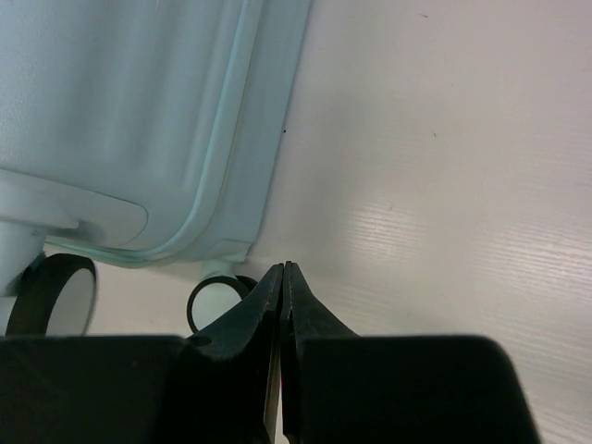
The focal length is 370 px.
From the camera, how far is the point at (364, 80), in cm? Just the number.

31.9

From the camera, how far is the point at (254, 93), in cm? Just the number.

30.5

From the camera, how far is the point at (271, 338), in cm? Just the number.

7.7

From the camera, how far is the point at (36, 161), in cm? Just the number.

15.4

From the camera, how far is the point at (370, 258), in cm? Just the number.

29.5

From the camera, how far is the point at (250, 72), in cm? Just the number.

29.2

